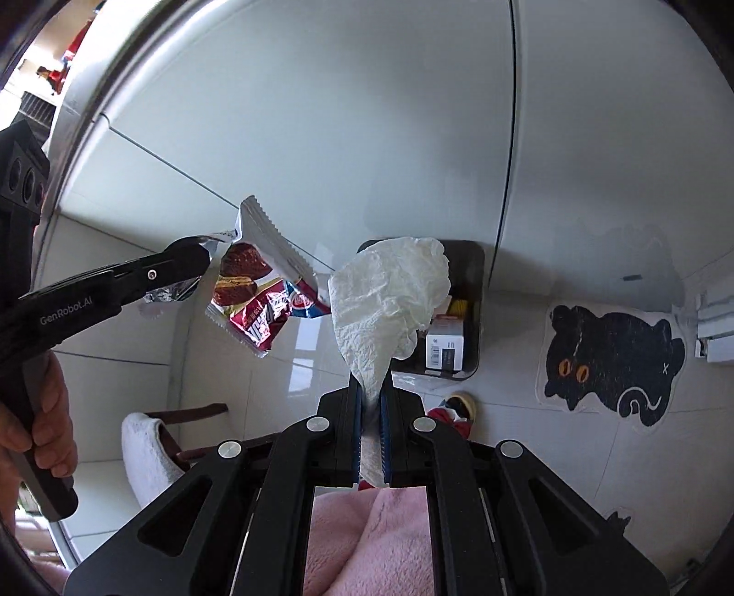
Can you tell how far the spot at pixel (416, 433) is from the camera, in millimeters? 73 mm.
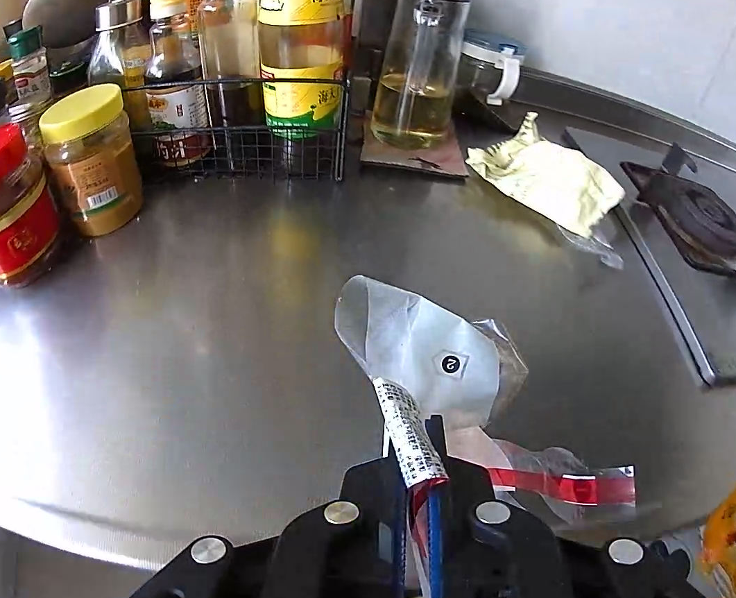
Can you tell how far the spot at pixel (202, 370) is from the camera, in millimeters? 235 mm.
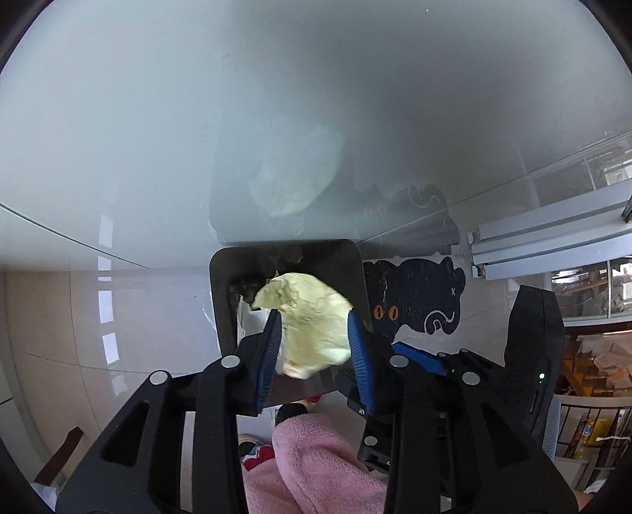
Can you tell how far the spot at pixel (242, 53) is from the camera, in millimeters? 46 mm.
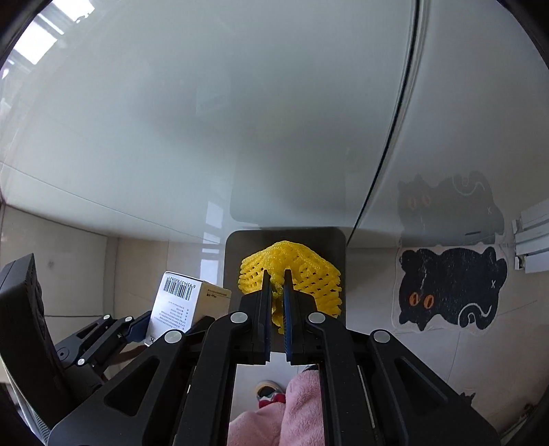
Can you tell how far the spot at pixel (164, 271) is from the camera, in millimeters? 809 mm.
